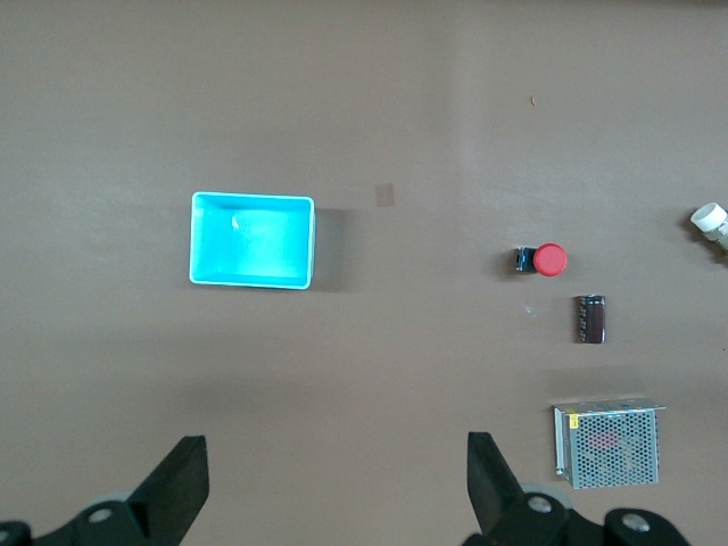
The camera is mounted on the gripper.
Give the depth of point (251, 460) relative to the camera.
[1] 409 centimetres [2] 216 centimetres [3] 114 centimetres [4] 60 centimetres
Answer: 4
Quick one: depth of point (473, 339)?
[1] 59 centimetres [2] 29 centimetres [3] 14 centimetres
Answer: 1
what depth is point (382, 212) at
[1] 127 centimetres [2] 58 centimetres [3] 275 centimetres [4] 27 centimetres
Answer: 2
